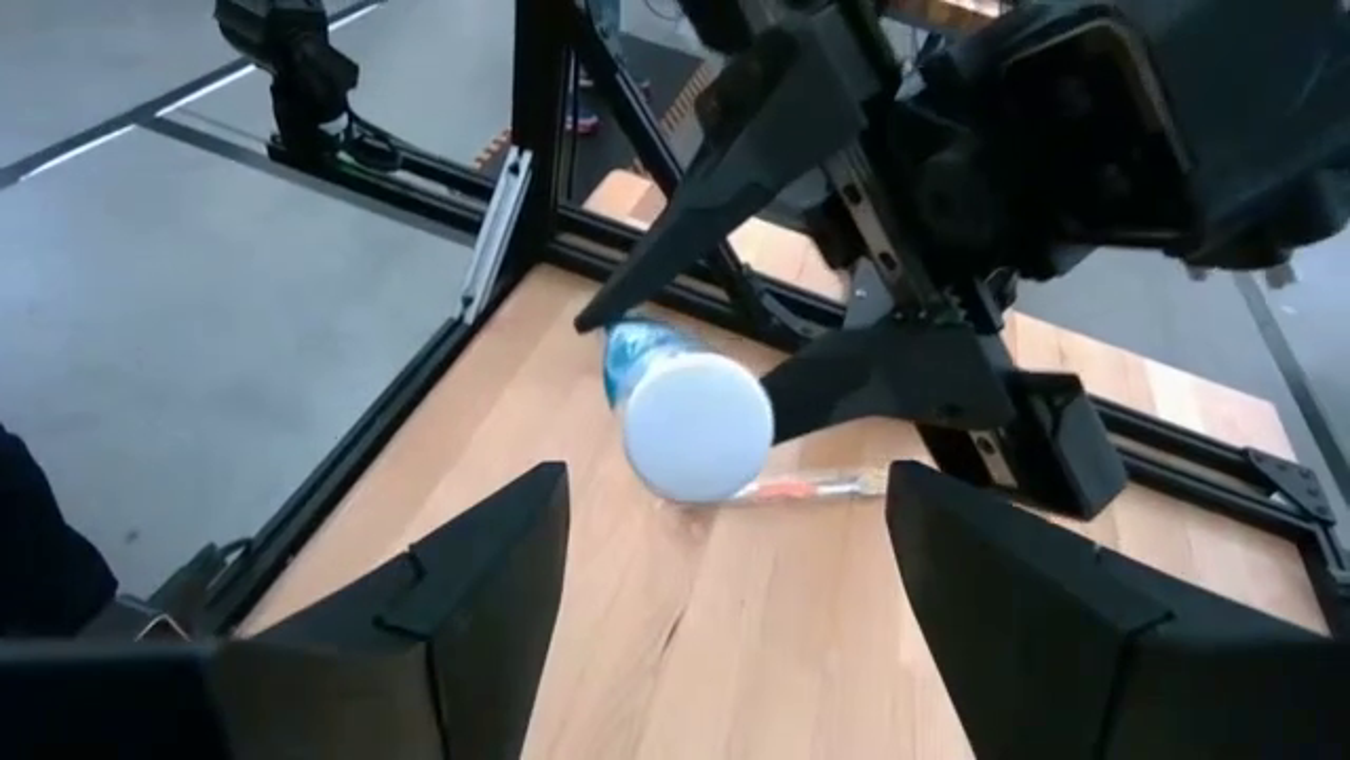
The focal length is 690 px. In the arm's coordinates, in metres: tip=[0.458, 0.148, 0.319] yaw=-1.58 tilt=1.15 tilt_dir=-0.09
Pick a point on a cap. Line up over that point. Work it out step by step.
Cap: at (701, 429)
Spot straight below the gripper: (738, 491)
Gap right in the picture ≈ -0.008 m
Gap up in the picture ≈ 0.000 m
Picture right, in the arm's axes = (cos(yaw), sin(yaw)) = (cos(-1.58), sin(-1.58)) = (-0.009, -1.000)
Picture up, in the arm's axes = (-sin(yaw), cos(yaw)) = (1.000, -0.009)
Move = gap right × picture right + gap up × picture up = -0.008 × (-0.009, -1.000) + 0.000 × (1.000, -0.009) = (0.000, 0.008) m
Goal = tip + move = (0.458, 0.148) + (0.000, 0.008) = (0.458, 0.156) m
Length of the move = √(0.000² + 0.008²) = 0.008 m
Already lined up (within 0.02 m)? 0.008 < 0.02, so yes
